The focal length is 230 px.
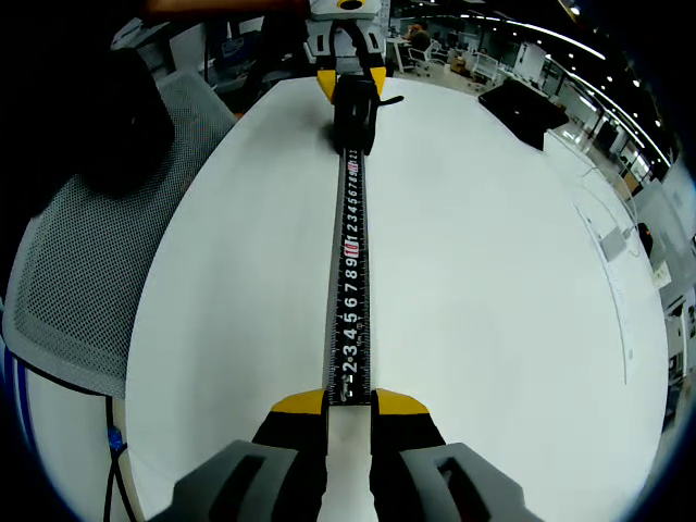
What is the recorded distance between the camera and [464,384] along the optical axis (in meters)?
0.132

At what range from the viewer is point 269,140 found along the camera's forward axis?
25.1 centimetres

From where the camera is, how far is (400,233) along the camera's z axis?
0.182 m

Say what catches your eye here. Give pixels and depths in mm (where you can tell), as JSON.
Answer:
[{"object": "mesh chair", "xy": [99, 262]}, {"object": "blade", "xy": [351, 293], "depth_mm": 150}, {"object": "distant case", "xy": [353, 114], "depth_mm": 191}]

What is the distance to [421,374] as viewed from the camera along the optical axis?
0.135m

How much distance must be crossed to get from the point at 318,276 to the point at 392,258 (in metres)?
0.057

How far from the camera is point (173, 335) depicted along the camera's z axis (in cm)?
13.7

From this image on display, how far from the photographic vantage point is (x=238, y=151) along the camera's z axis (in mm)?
241

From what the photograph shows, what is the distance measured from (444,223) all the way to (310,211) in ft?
0.387

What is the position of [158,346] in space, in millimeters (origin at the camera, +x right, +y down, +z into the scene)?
(-155, 56, 132)

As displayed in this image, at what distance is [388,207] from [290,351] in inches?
5.61

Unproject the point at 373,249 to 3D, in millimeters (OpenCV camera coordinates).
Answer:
(18, -21, 174)

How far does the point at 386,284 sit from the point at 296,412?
108 mm

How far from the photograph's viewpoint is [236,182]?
0.692ft

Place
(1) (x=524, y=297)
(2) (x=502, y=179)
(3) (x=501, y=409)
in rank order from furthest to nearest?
1. (2) (x=502, y=179)
2. (1) (x=524, y=297)
3. (3) (x=501, y=409)

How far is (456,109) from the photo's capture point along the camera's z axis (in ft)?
1.104

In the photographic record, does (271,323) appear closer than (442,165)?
Yes

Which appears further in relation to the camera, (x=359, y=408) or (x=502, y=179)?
(x=502, y=179)
